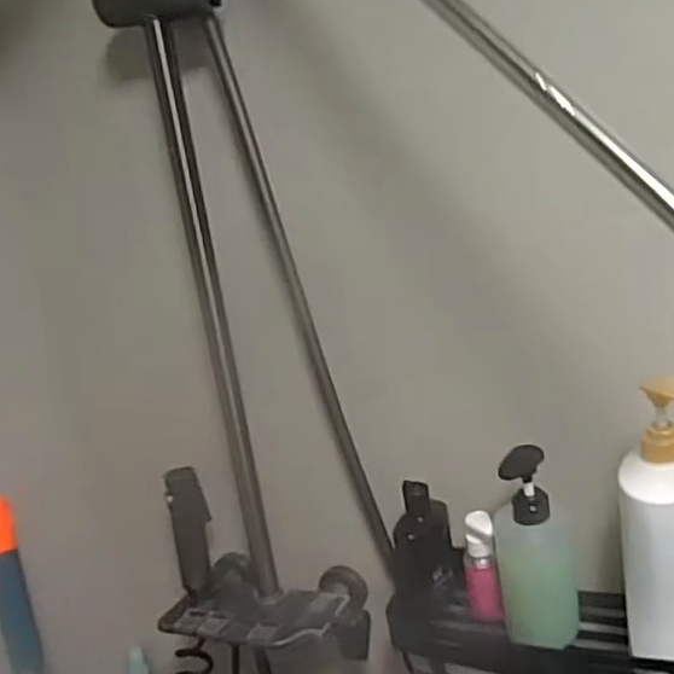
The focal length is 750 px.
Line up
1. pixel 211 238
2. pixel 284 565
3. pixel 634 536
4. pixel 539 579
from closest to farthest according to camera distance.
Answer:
pixel 634 536 → pixel 539 579 → pixel 211 238 → pixel 284 565

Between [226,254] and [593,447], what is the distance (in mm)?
409

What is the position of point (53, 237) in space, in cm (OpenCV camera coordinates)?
(-31.3, -11.2, 96.2)

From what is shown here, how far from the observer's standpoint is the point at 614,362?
68.5 centimetres

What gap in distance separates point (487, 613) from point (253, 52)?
1.914 feet

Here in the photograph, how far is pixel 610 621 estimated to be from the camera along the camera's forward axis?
673 millimetres

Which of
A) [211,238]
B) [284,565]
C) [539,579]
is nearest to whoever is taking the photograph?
[539,579]

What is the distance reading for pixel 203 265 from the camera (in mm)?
787

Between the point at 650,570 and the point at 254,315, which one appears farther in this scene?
the point at 254,315

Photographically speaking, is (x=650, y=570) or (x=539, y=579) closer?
(x=650, y=570)

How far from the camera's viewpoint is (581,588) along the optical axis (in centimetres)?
68.4

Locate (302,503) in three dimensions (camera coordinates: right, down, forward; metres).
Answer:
(-0.032, 0.191, 0.872)

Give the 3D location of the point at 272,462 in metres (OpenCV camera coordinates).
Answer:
(-0.064, 0.140, 0.856)

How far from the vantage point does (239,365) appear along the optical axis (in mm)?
820

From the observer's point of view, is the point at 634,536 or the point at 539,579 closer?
the point at 634,536

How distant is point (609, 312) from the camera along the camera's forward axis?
0.676 meters

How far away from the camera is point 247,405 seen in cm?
83.1

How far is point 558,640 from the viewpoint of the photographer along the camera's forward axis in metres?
0.675

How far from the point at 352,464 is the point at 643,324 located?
341 mm

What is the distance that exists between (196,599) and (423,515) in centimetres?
31.4

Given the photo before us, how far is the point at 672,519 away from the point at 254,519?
1.568ft

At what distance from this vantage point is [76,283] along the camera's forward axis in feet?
3.276

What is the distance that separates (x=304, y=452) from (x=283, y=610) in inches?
7.44
